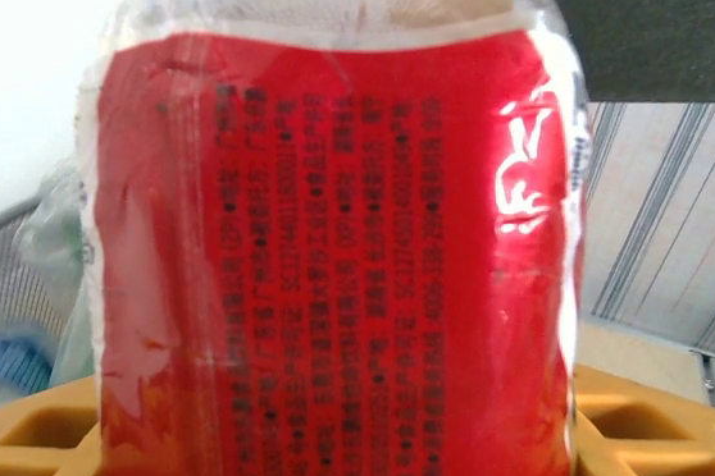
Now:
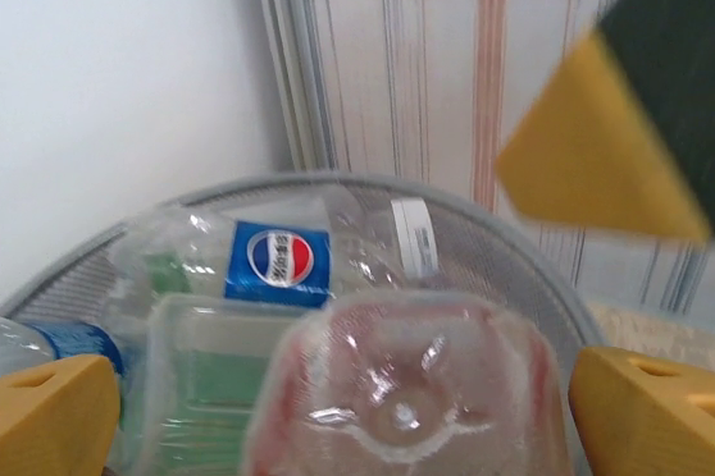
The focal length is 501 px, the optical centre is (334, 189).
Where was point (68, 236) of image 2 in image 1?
out of view
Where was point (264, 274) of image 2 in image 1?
hidden
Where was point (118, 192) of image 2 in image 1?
[22, 166]
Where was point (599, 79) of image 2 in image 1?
moved
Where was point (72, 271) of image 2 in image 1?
out of view
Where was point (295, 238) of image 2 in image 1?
hidden
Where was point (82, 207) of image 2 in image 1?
out of view
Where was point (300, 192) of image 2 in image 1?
hidden
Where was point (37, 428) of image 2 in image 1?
on the gripper
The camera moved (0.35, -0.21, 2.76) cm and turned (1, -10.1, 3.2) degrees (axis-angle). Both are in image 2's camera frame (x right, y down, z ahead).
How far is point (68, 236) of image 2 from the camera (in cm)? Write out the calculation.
In image 1: out of view, so can't triangulate
Depth ≈ 51.7 cm
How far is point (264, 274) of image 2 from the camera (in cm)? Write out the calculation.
In image 1: hidden, so can't triangulate
Depth ≈ 19.5 cm
